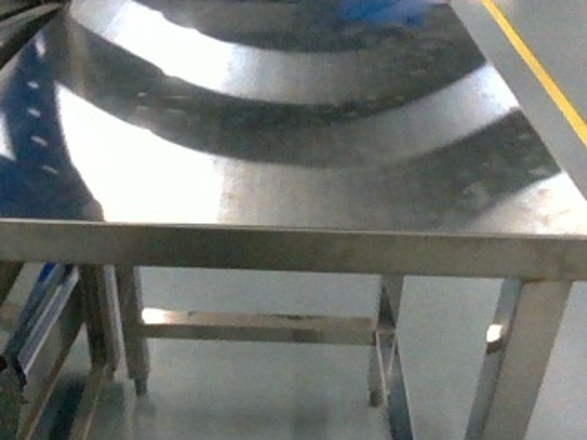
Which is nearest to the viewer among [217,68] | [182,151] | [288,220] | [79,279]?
[288,220]

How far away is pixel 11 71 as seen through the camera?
775 millimetres

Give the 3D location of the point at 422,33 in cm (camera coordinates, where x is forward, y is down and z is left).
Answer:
(93.3, -23.6, -16.2)

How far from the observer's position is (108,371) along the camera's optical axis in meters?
1.401

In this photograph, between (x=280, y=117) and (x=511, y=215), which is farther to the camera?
(x=280, y=117)

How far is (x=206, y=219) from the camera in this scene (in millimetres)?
531

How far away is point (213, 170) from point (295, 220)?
103 millimetres

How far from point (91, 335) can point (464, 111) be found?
904 millimetres

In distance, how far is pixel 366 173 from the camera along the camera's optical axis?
23.66 inches

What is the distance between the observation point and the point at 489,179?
1.961ft

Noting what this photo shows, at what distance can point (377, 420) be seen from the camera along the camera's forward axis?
1.426 meters

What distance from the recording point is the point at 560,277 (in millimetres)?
530

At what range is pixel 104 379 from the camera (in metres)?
1.394

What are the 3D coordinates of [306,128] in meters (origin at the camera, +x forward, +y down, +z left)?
(0.679, -0.085, -0.011)

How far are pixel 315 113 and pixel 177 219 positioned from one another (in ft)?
0.755

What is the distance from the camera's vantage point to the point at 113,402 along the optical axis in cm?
143.8

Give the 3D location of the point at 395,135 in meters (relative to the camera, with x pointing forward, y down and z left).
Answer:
(0.668, -0.077, -0.091)

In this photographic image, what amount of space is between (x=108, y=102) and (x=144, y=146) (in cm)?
10.9

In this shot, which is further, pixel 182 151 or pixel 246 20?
pixel 246 20

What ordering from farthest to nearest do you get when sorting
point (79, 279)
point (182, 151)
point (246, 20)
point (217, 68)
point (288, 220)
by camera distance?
point (79, 279), point (246, 20), point (217, 68), point (182, 151), point (288, 220)

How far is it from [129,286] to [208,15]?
0.533m

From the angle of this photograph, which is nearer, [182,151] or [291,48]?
[182,151]

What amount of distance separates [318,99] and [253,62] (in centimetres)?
12.5
